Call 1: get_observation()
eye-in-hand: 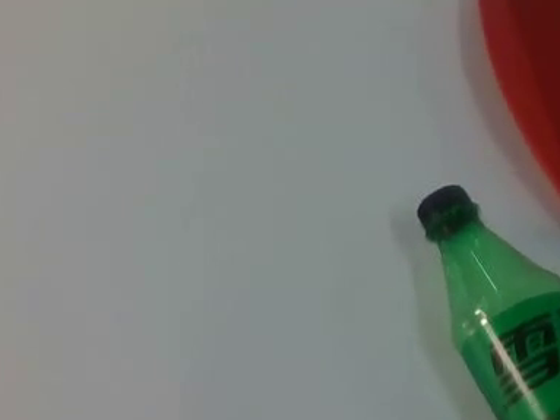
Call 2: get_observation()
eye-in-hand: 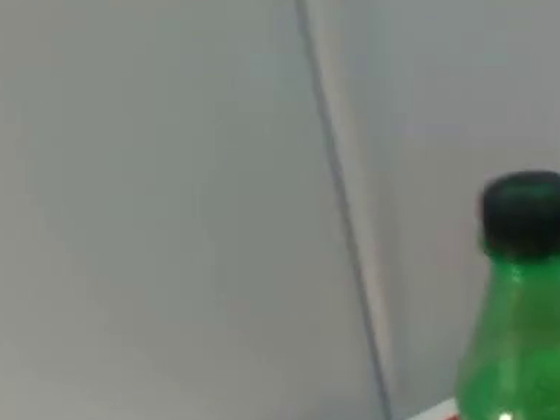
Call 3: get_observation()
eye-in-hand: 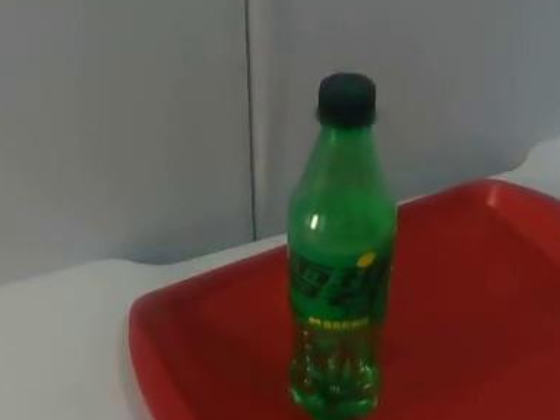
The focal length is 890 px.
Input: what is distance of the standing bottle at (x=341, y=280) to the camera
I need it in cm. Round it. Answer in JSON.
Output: {"answer_cm": 49}
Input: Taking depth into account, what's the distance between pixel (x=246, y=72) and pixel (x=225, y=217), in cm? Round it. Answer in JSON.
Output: {"answer_cm": 13}
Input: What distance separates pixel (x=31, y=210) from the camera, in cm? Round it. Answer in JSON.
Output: {"answer_cm": 68}
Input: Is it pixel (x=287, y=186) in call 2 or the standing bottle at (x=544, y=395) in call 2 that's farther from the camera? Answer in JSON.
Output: {"answer": "pixel (x=287, y=186) in call 2"}
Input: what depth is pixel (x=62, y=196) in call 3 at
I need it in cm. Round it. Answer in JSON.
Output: {"answer_cm": 68}
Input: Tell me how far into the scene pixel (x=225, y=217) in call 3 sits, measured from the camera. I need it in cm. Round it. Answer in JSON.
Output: {"answer_cm": 76}
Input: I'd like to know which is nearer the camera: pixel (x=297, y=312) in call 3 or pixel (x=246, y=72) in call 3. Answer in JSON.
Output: {"answer": "pixel (x=297, y=312) in call 3"}
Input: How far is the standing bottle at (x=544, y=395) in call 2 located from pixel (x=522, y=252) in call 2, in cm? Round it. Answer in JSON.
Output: {"answer_cm": 5}
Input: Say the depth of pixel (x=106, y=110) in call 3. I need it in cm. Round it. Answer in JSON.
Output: {"answer_cm": 65}
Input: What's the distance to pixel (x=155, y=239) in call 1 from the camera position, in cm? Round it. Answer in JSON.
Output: {"answer_cm": 50}
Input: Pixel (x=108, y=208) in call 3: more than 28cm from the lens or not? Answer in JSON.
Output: {"answer": true}
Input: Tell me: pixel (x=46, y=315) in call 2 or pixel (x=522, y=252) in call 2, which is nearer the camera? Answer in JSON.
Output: {"answer": "pixel (x=522, y=252) in call 2"}
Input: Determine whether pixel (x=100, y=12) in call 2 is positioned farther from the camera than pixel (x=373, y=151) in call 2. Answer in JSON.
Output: {"answer": false}
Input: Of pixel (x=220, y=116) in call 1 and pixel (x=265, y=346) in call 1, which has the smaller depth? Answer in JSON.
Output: {"answer": "pixel (x=265, y=346) in call 1"}
